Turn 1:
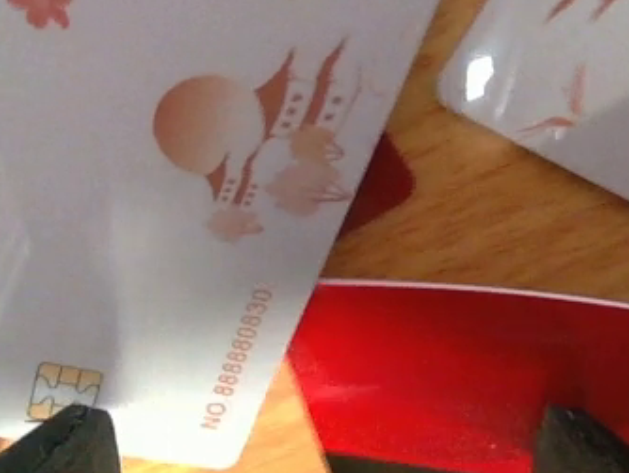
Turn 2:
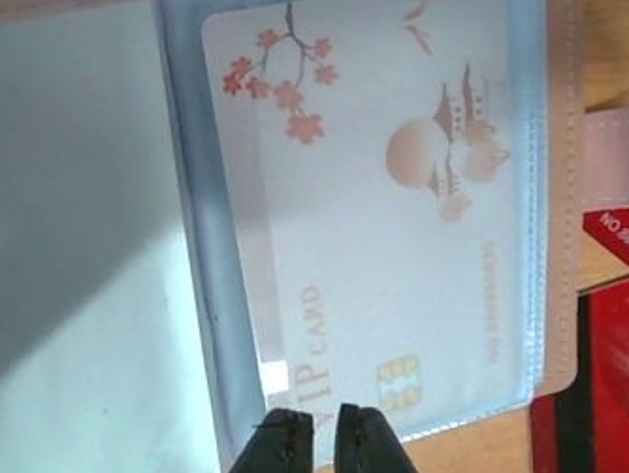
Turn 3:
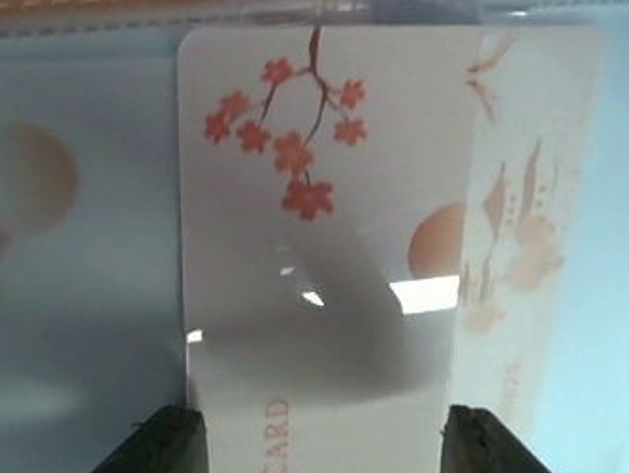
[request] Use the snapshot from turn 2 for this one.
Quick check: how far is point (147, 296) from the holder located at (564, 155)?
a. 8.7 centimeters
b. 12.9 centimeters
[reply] a.
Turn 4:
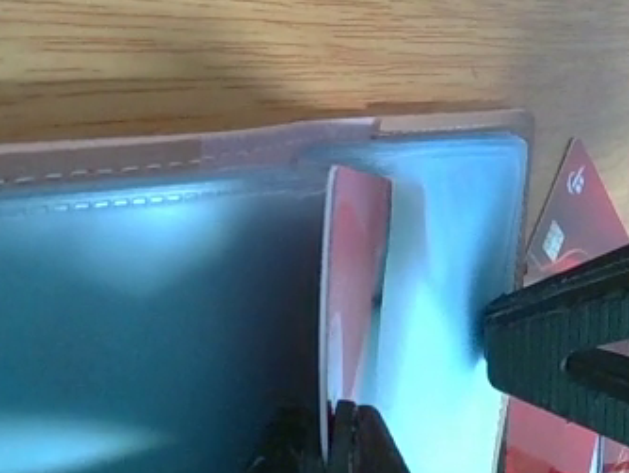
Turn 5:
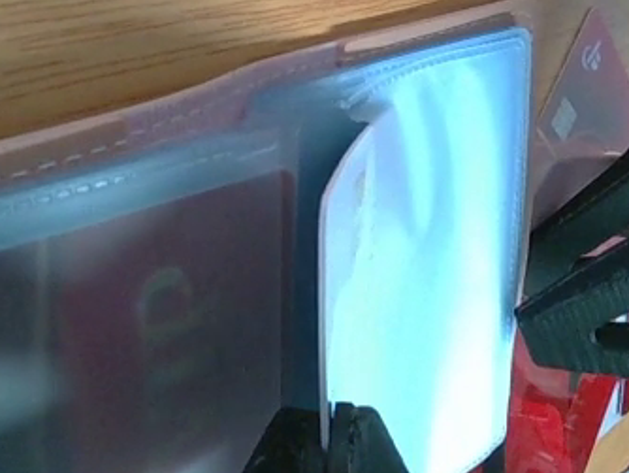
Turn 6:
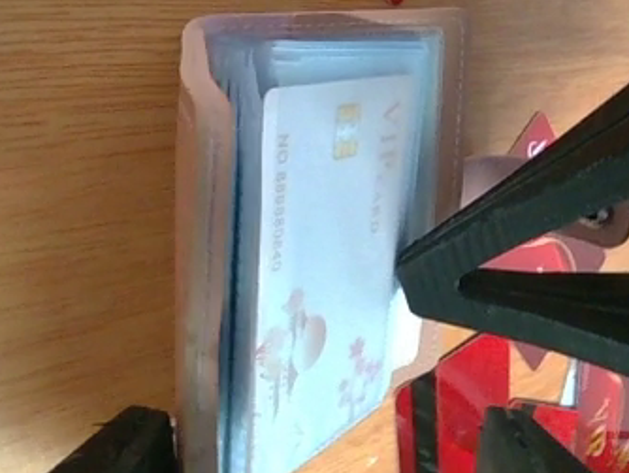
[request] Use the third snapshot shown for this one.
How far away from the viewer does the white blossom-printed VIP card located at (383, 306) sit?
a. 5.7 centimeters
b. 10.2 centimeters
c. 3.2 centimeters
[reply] b.
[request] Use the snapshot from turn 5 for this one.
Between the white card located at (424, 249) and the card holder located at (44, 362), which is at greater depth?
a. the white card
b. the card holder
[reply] a.
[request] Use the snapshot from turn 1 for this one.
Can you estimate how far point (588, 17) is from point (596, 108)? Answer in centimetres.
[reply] 1.2 centimeters.
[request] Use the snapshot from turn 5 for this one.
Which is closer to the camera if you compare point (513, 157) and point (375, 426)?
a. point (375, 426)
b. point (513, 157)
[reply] a.
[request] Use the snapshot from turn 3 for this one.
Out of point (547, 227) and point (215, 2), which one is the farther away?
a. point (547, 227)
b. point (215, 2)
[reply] a.
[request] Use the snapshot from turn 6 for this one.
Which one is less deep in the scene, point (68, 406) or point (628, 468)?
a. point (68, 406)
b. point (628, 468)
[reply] a.
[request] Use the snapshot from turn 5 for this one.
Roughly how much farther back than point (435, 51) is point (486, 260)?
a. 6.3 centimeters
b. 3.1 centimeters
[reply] b.
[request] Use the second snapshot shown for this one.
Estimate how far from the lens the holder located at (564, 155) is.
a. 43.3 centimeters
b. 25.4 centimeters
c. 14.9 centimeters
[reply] c.
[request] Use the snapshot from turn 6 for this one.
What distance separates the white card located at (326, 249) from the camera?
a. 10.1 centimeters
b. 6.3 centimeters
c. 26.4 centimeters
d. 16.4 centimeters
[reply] d.
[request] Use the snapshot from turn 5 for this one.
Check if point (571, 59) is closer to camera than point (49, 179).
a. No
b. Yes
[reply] a.
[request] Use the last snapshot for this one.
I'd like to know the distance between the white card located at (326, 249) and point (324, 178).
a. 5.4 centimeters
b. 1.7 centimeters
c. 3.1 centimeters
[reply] b.
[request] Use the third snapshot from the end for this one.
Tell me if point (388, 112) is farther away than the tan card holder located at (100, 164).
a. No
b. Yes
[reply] b.
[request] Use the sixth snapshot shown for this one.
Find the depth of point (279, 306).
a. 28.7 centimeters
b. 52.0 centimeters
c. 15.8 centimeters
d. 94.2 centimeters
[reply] c.
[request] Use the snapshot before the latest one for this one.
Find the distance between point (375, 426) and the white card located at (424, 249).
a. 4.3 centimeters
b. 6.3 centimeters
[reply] b.
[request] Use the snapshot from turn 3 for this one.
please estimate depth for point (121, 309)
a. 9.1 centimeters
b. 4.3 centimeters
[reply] a.
